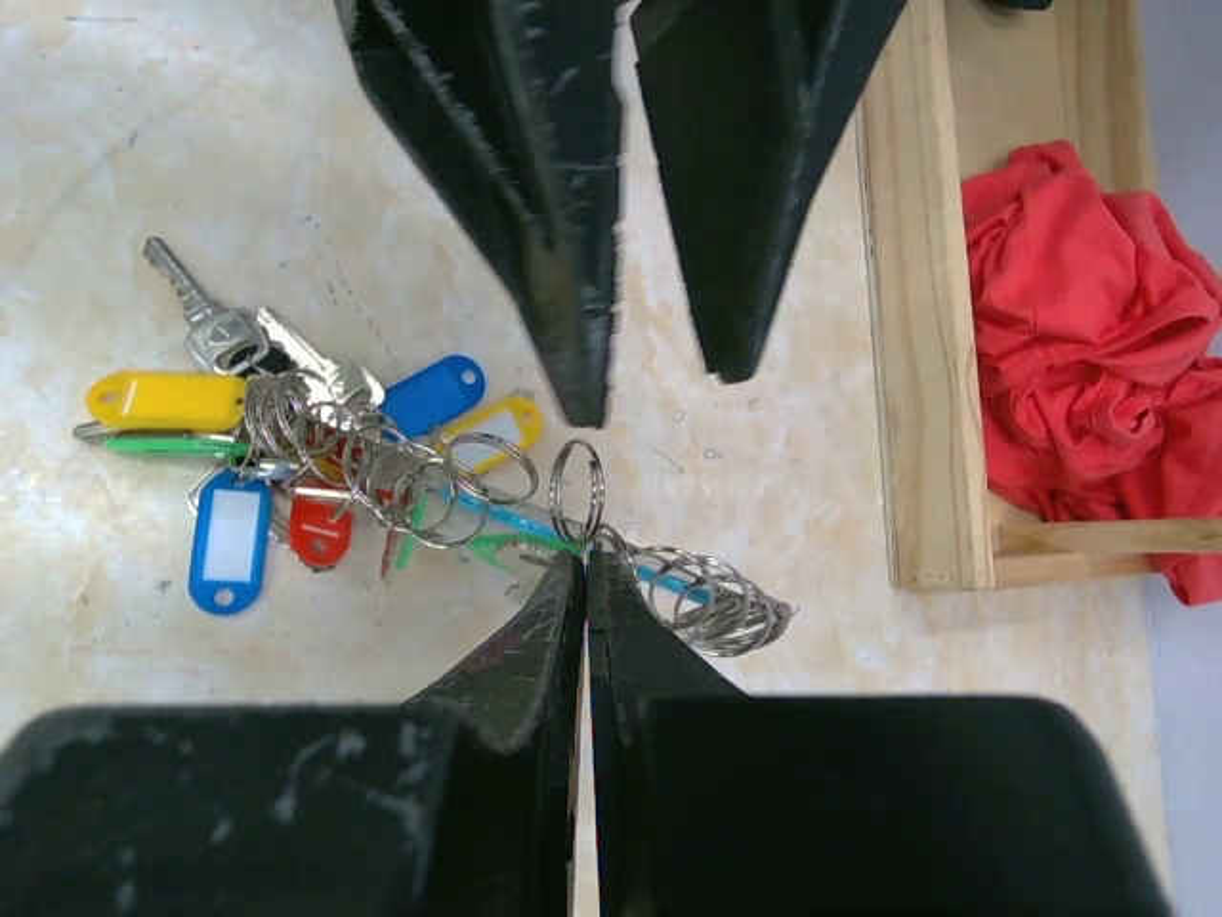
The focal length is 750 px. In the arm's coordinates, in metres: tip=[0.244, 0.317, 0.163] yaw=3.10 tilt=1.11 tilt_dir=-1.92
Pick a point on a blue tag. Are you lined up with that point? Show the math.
Blue tag: at (434, 396)
Spot straight below the gripper: (385, 570)
Offset right in the image ≈ 0.013 m
Offset up in the image ≈ 0.066 m
Image right, in the arm's axes = (cos(yaw), sin(yaw)) = (cos(3.10), sin(3.10)) = (-0.999, 0.042)
Image up, in the arm's axes = (-sin(yaw), cos(yaw)) = (-0.042, -0.999)
Move = offset right × image right + offset up × image up = 0.013 × (-0.999, 0.042) + 0.066 × (-0.042, -0.999) = (-0.016, -0.065) m
New position = tip + move = (0.244, 0.317) + (-0.016, -0.065) = (0.228, 0.252) m
Length of the move = √((-0.016)² + (-0.065)²) = 0.067 m
Lined up (within 0.02 m)? 0.067 ≥ 0.02, so no
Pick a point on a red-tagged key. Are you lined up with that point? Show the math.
Red-tagged key: at (319, 539)
Spot straight below the gripper: (385, 570)
Offset right in the image ≈ -0.025 m
Offset up in the image ≈ 0.010 m
Image right, in the arm's axes = (cos(yaw), sin(yaw)) = (cos(3.10), sin(3.10)) = (-0.999, 0.042)
Image up, in the arm's axes = (-sin(yaw), cos(yaw)) = (-0.042, -0.999)
Move = offset right × image right + offset up × image up = -0.025 × (-0.999, 0.042) + 0.010 × (-0.042, -0.999) = (0.025, -0.011) m
New position = tip + move = (0.244, 0.317) + (0.025, -0.011) = (0.269, 0.306) m
Length of the move = √(0.025² + (-0.011)²) = 0.027 m
Lined up (within 0.02 m)? 0.027 ≥ 0.02, so no
